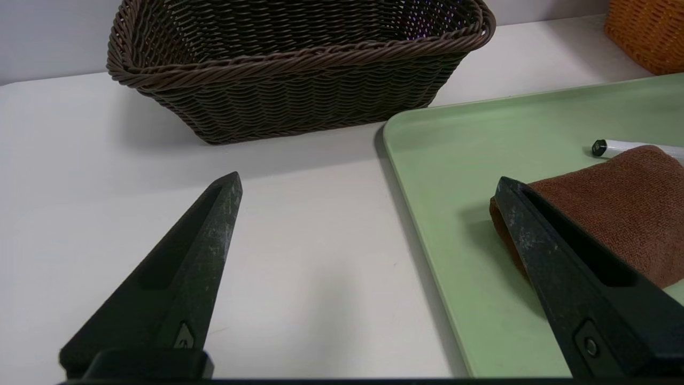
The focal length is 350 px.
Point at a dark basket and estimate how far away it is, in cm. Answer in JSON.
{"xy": [267, 68], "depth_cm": 24.0}
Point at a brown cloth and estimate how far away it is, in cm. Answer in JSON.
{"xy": [621, 197], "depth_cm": 20.7}
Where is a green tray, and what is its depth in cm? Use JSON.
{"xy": [521, 138], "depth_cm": 32.5}
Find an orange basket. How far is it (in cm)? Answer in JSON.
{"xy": [644, 22], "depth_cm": 37.2}
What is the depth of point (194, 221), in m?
0.092
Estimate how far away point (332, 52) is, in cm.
24.6
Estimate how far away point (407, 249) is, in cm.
26.0
